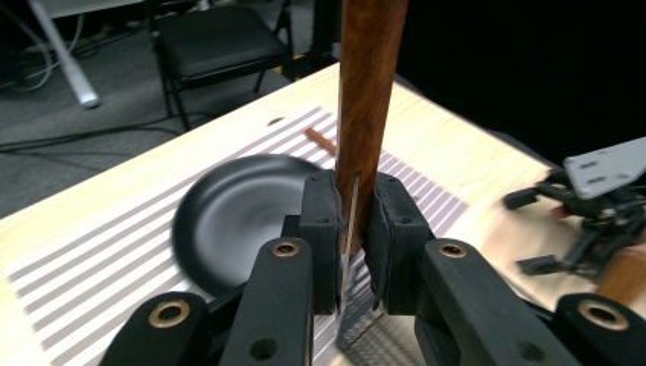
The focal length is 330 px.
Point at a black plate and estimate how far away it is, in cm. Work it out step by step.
Location: (229, 212)
Opposite edges: (185, 275), (281, 154)
Span in pixels = sqrt((281 - 185)^2 + (275 - 154)^2) = 154 px
Physical span ≈ 18.9 cm
Distance = focal length * physical span / span in pixels = 330 * 18.9 / 154 = 40.5 cm
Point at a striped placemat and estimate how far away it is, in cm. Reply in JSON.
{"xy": [69, 298], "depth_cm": 32.6}
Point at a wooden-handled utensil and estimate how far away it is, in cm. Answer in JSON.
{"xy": [367, 92], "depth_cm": 7.2}
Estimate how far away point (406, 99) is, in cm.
59.5
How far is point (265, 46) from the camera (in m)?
1.119
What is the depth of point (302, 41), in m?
1.988
